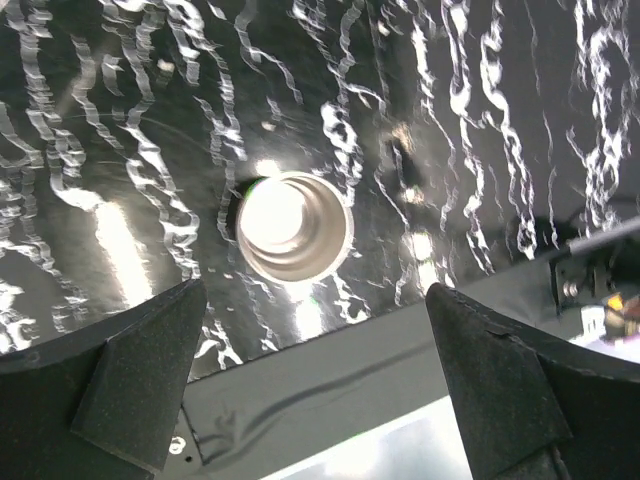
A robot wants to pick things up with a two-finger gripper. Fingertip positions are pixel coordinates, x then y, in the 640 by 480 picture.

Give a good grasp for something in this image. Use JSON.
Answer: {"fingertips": [[266, 288], [282, 252]]}

